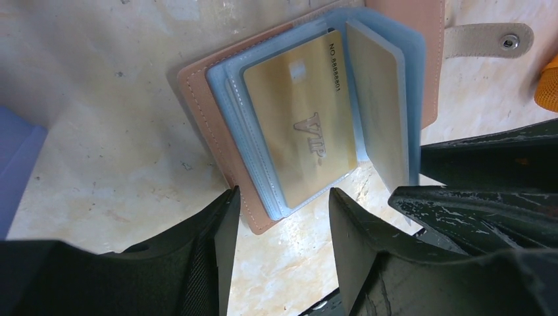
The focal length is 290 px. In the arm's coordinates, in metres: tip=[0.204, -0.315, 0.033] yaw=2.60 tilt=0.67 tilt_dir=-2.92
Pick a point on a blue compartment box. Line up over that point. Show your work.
Blue compartment box: at (16, 165)
Going straight down, the gripper lands at: (276, 187)
Offset right in the image: about -0.092 m
Offset up in the image: about 0.046 m
Image right, in the arm's axes = (cos(yaw), sin(yaw)) = (cos(2.60), sin(2.60)) = (-0.857, 0.516)
Image up, in the arm's axes = (-sin(yaw), cos(yaw)) = (-0.516, -0.857)
Move = offset right * image right + offset up * image up = -0.092 * (-0.857, 0.516) + 0.046 * (-0.516, -0.857) = (0.055, -0.087) m
Goal = tip + move = (0.204, -0.315) + (0.055, -0.087) = (0.259, -0.402) m
Length of the move = sqrt(0.055^2 + (-0.087)^2) = 0.103 m
Lined up to begin with (within 0.02 m)? 0.103 >= 0.02, so no
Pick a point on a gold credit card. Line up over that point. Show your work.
Gold credit card: at (299, 126)
Going straight down, the gripper lands at: (276, 187)
Offset right in the image: about 0.012 m
Offset up in the image: about 0.034 m
Image right, in the arm's axes = (cos(yaw), sin(yaw)) = (cos(2.60), sin(2.60)) = (-0.857, 0.516)
Image up, in the arm's axes = (-sin(yaw), cos(yaw)) = (-0.516, -0.857)
Move = offset right * image right + offset up * image up = 0.012 * (-0.857, 0.516) + 0.034 * (-0.516, -0.857) = (-0.028, -0.023) m
Goal = tip + move = (0.204, -0.315) + (-0.028, -0.023) = (0.176, -0.338) m
Length of the move = sqrt((-0.028)^2 + (-0.023)^2) = 0.036 m
Lined up to begin with (within 0.02 m)? 0.036 >= 0.02, so no
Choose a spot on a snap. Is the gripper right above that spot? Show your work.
Snap: at (510, 42)
Going straight down, the gripper lands at: (276, 187)
Offset right in the image: about 0.151 m
Offset up in the image: about 0.073 m
Image right, in the arm's axes = (cos(yaw), sin(yaw)) = (cos(2.60), sin(2.60)) = (-0.857, 0.516)
Image up, in the arm's axes = (-sin(yaw), cos(yaw)) = (-0.516, -0.857)
Move = offset right * image right + offset up * image up = 0.151 * (-0.857, 0.516) + 0.073 * (-0.516, -0.857) = (-0.167, 0.015) m
Goal = tip + move = (0.204, -0.315) + (-0.167, 0.015) = (0.037, -0.300) m
Length of the move = sqrt((-0.167)^2 + 0.015^2) = 0.168 m
Lined up (within 0.02 m)? 0.168 >= 0.02, so no
